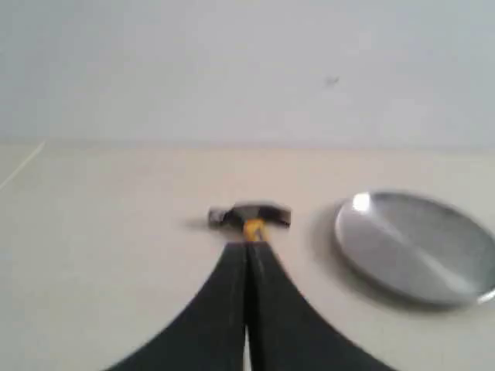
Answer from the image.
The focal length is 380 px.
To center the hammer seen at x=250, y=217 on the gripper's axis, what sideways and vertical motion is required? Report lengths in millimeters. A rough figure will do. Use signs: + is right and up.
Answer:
3, -161
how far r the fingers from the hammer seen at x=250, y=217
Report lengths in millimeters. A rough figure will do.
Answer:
374
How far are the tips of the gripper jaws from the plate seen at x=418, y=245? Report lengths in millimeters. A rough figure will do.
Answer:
426
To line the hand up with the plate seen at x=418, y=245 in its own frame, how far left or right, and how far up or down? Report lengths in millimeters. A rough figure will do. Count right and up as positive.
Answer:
214, -188
